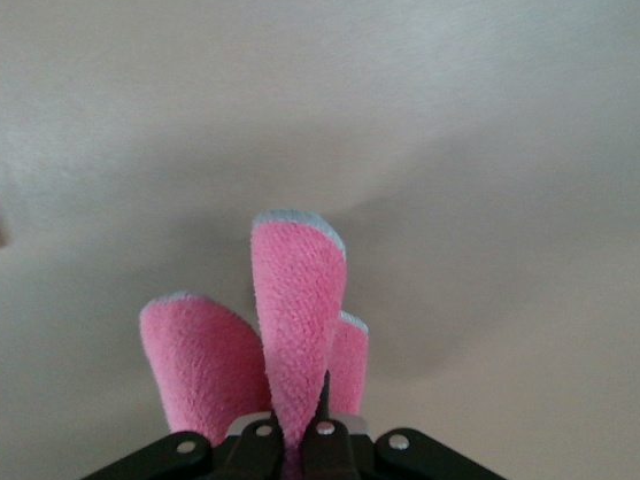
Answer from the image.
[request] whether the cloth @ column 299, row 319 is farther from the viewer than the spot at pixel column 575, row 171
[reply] no
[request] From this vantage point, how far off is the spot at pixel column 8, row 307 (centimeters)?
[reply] 30.3
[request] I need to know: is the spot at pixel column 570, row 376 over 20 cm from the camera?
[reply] yes
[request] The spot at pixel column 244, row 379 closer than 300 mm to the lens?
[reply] yes
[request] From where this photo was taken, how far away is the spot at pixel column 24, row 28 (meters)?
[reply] 0.250
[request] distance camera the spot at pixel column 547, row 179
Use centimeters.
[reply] 27.1
